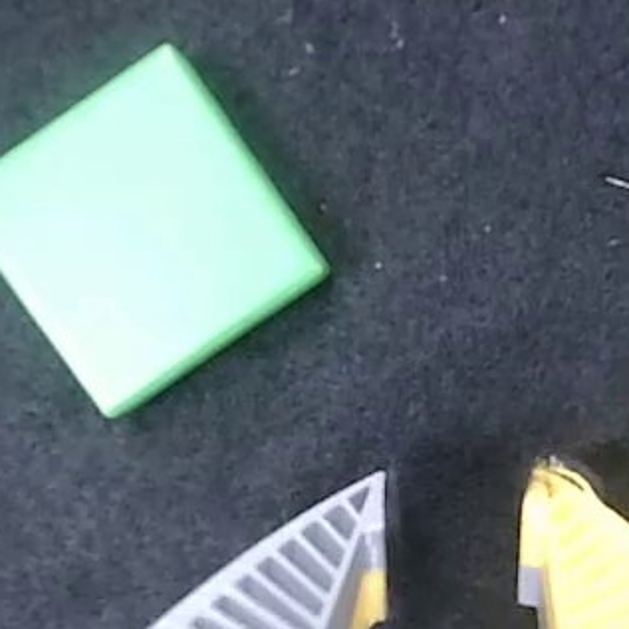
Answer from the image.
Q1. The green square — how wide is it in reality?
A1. Approx. 3.5 cm.

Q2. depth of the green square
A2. Approx. 11.4 cm.

